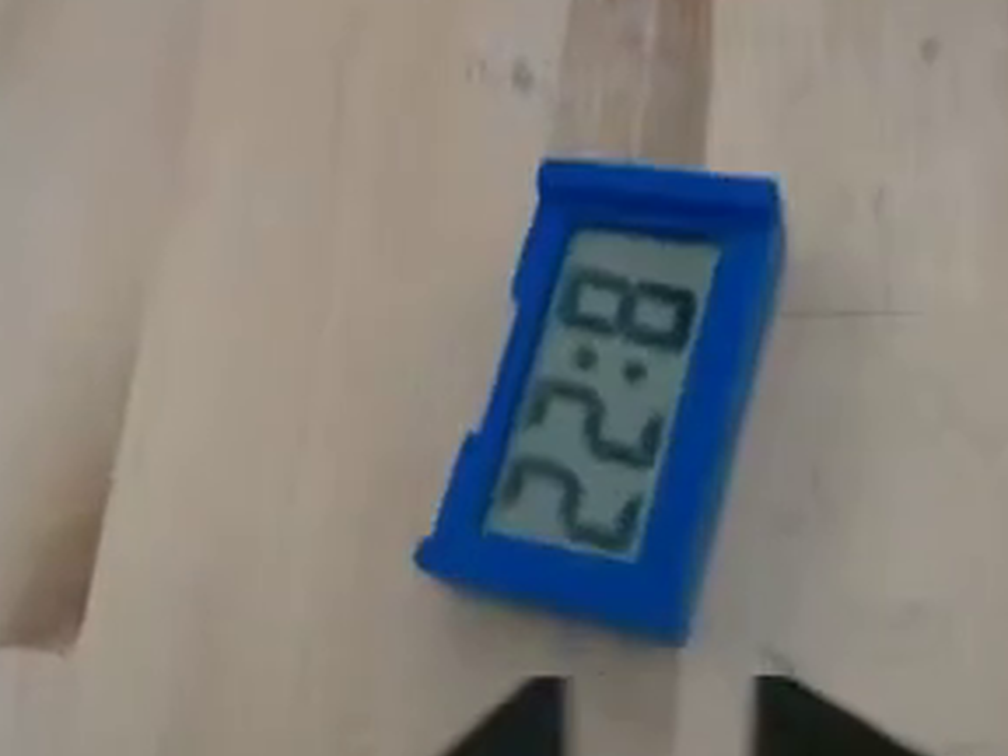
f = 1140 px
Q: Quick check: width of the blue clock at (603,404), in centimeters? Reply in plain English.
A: The blue clock at (603,404) is approximately 3.4 centimeters in width.
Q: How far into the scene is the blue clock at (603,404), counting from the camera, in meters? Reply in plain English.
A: Measured from the camera, the blue clock at (603,404) is 0.154 meters away.
